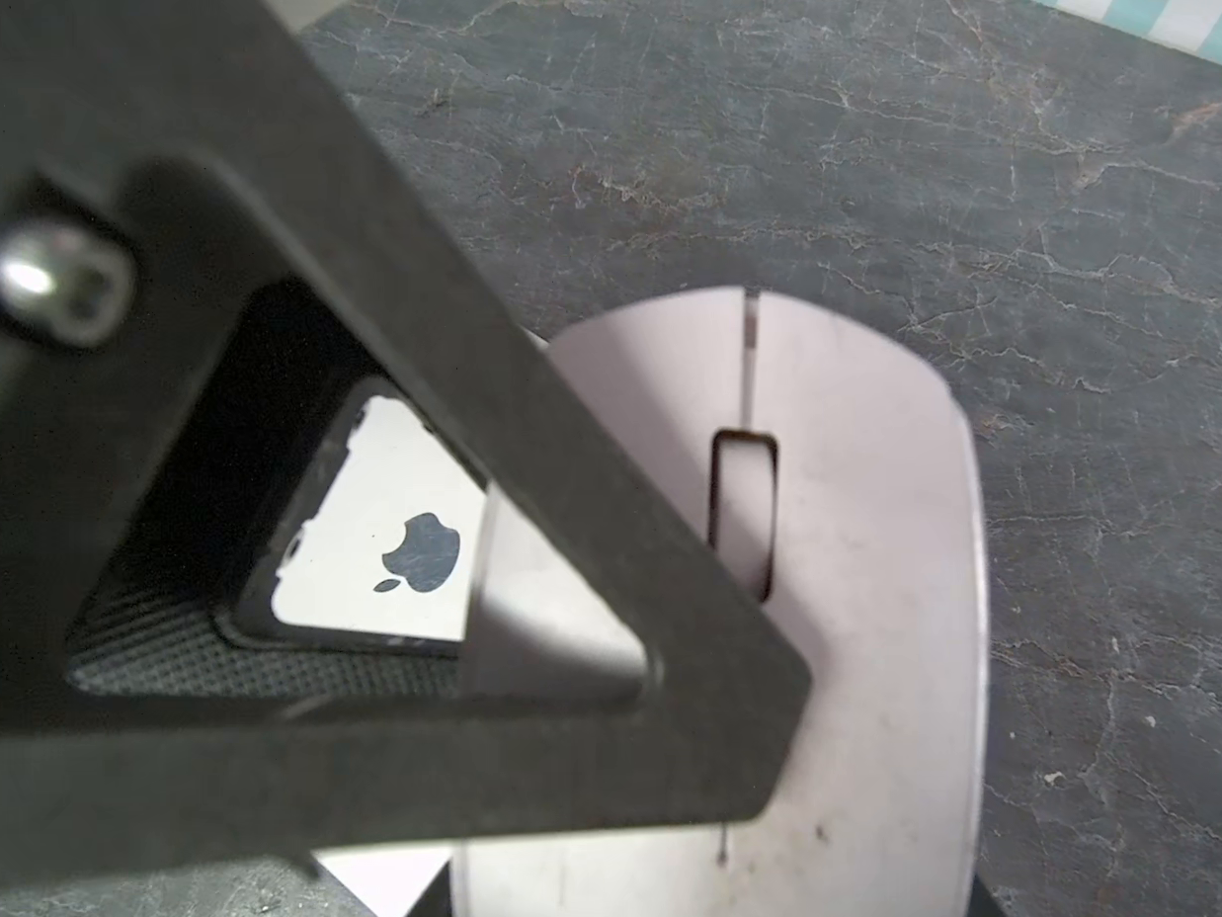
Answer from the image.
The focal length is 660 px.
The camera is 27.8 centimetres above the table.
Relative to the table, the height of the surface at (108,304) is 24.0 centimetres.
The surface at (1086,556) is 0.0 centimetres above the table.
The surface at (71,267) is 24.3 centimetres above the table.
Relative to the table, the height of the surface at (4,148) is 24.8 centimetres.
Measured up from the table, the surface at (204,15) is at 24.7 centimetres.
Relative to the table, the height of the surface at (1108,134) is 0.0 centimetres.
